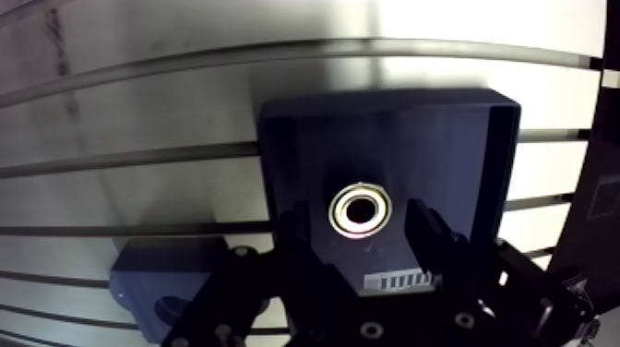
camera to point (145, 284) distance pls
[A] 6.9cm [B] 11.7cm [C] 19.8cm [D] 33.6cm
[C] 19.8cm
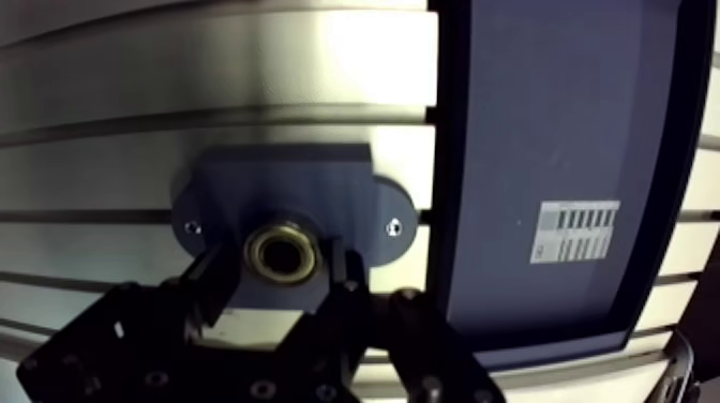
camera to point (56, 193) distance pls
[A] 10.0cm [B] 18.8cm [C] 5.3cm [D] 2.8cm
[B] 18.8cm
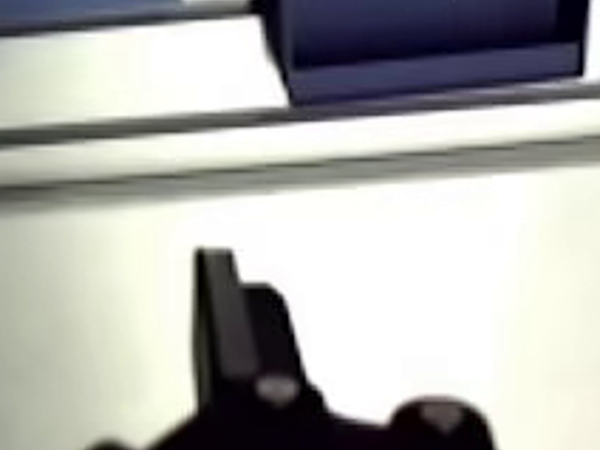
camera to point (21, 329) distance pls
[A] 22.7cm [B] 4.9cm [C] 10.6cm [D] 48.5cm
[D] 48.5cm
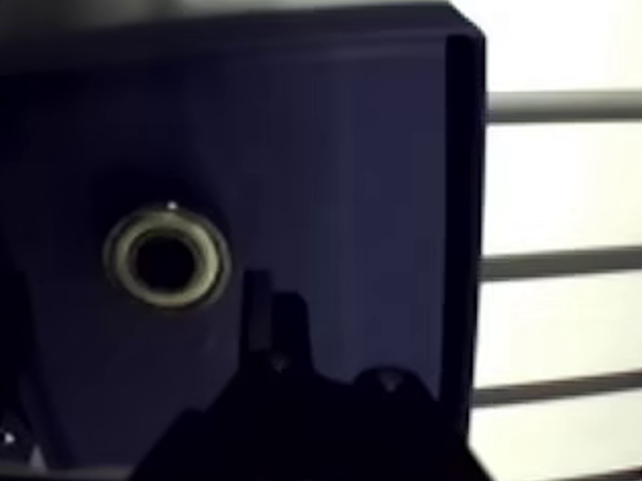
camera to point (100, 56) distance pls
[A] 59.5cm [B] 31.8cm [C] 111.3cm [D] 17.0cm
[D] 17.0cm
